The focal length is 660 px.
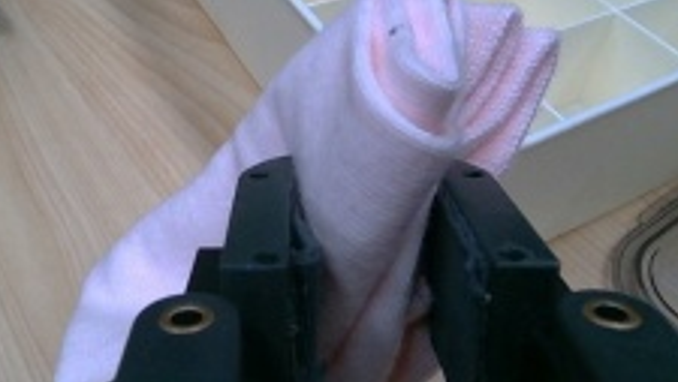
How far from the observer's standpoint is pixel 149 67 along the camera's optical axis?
303mm

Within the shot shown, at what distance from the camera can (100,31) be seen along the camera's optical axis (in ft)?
1.049

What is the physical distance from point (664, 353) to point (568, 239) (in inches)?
7.62

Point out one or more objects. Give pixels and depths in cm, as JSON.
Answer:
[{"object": "rolled pink cloth", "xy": [393, 127], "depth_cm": 8.1}]

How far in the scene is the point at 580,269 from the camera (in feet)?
0.787

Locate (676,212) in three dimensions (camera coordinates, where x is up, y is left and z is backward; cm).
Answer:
(-0.8, -12.7, -25.4)

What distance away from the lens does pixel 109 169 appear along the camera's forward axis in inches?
10.24

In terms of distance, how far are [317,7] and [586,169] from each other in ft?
0.388

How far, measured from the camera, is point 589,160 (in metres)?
0.204

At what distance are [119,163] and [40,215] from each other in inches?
1.43

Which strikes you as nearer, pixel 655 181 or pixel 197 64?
pixel 655 181

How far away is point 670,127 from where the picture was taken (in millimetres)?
218

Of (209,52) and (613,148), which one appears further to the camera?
(209,52)

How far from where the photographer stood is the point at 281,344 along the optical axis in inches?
2.84

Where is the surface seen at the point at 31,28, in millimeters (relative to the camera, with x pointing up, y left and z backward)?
(82, 155, -319)

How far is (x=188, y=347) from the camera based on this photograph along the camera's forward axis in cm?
6.2

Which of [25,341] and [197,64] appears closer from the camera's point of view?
[25,341]

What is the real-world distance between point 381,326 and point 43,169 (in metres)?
0.210
